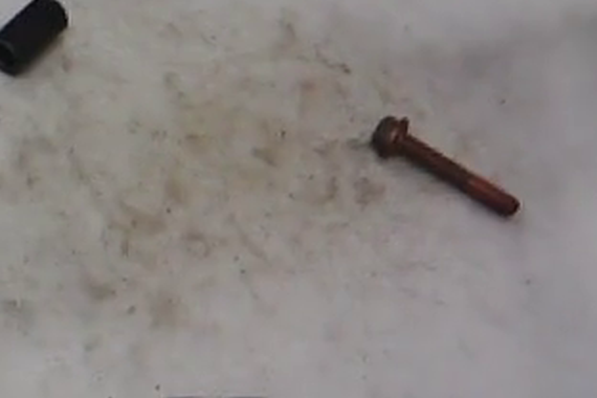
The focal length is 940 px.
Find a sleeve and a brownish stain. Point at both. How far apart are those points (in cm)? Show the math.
Sleeve: pixel (23, 35), depth ≈ 38.4 cm
Brownish stain: pixel (196, 154), depth ≈ 39.9 cm
Difference in the image plane ≈ 8.4 cm
Depth difference = 39.9 - 38.4 = 1.5 cm
Straight-line distance = √(difference in the image plane² + depth difference²) = √(8.4² + 1.5²) = 8.5 cm
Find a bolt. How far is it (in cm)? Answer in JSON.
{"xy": [446, 165], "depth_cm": 42.8}
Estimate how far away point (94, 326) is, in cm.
34.5
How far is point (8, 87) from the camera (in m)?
0.385
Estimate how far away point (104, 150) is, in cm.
38.5
